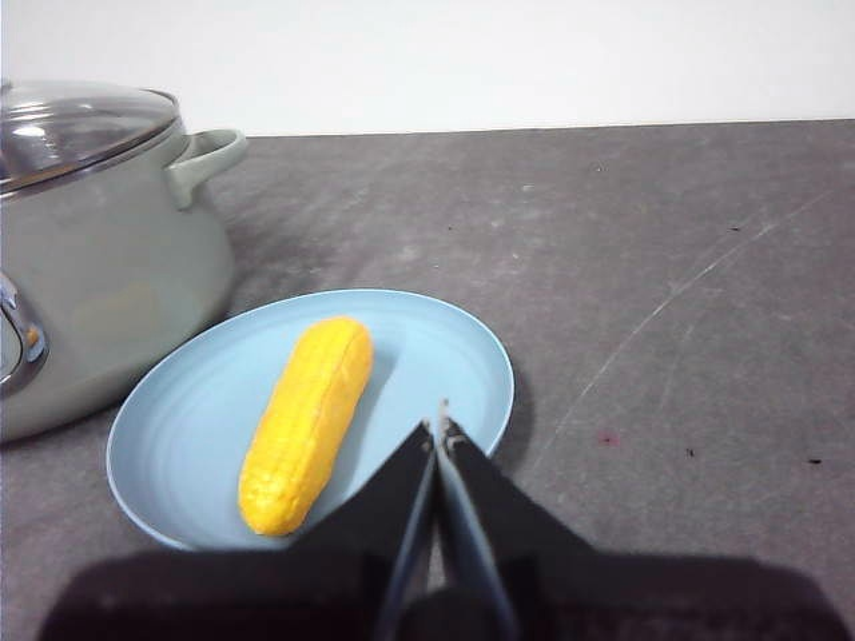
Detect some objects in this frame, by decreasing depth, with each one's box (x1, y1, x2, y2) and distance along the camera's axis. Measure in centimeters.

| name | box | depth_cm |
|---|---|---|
| gray pot | [0, 83, 247, 441] | 30.8 |
| light blue plate | [107, 290, 513, 549] | 30.7 |
| yellow corn cob | [239, 316, 373, 536] | 25.4 |

